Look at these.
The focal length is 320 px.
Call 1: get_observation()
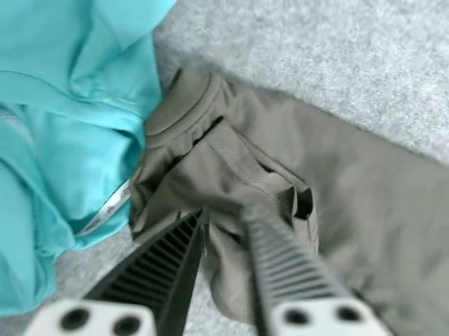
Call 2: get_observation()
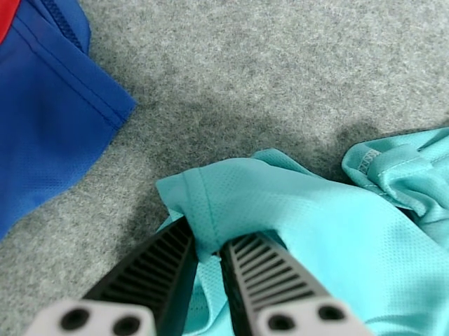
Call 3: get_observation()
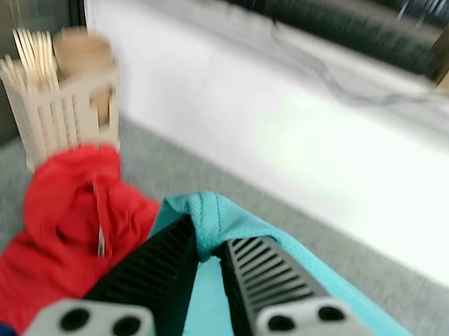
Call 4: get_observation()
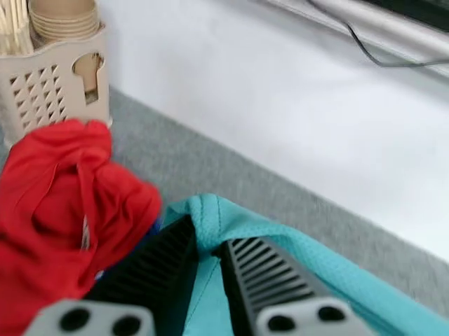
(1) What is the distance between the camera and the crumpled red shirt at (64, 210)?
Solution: ~34.9 centimeters.
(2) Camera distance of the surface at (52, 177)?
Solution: ~36.5 centimeters.
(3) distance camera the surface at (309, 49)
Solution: ~38.9 centimeters.
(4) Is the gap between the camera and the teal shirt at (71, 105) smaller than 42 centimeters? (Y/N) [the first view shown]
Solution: Y.
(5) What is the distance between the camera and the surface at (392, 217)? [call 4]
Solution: ~46.4 centimeters.
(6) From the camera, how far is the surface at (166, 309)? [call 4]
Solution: ~8.0 centimeters.
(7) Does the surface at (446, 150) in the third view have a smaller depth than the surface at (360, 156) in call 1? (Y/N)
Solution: N.
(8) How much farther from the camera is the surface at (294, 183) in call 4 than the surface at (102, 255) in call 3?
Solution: 11.3 centimeters.
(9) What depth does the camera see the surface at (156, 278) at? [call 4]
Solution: ~9.0 centimeters.
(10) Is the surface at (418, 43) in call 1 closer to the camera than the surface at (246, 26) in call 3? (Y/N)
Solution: Y.
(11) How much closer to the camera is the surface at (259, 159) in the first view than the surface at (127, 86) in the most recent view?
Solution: 33.5 centimeters.
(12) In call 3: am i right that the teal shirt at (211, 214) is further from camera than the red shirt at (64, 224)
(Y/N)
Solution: N.
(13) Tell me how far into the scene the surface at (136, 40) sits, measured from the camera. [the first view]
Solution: ~20.5 centimeters.
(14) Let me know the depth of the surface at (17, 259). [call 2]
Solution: ~16.4 centimeters.
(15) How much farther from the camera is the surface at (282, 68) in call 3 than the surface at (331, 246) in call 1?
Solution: 21.2 centimeters.
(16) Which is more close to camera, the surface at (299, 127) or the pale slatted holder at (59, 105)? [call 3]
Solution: The pale slatted holder at (59, 105).
